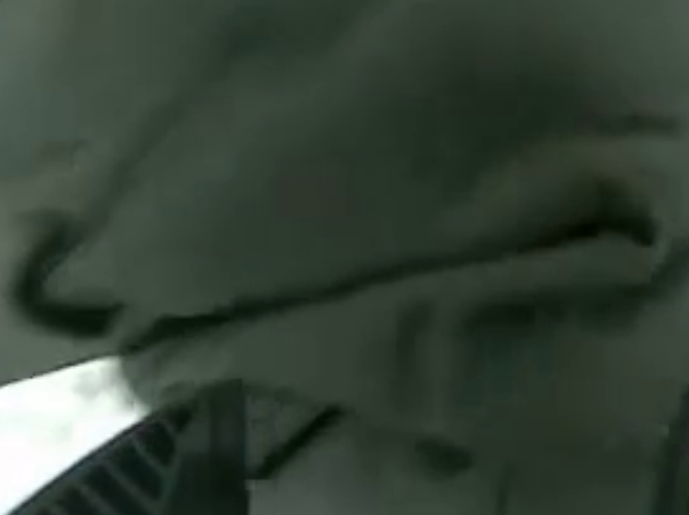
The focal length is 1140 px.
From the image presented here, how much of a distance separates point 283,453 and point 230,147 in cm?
5.1

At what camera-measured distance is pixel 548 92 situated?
170 mm

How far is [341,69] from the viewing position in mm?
173

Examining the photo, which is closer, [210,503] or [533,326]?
[210,503]

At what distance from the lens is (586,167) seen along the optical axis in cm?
17.0

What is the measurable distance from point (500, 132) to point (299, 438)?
0.059 m

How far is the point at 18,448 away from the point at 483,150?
0.092 metres

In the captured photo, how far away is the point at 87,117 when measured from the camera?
0.179m

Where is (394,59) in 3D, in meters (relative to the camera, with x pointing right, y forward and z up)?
(0.008, 0.172, 0.030)

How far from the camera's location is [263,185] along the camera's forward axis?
176mm

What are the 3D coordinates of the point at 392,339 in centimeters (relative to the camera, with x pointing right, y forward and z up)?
(0.7, 17.7, -1.3)

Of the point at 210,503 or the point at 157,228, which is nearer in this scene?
the point at 210,503

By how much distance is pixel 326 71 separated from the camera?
17.4 cm

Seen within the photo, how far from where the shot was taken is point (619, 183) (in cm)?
16.9

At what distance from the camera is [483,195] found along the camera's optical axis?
6.84 inches

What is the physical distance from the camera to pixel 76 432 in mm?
191

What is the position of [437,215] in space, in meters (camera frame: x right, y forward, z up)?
(0.014, 0.175, 0.006)

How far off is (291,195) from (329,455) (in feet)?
0.141

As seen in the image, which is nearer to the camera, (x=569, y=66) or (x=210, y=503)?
(x=210, y=503)

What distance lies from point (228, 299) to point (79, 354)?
1.09 inches
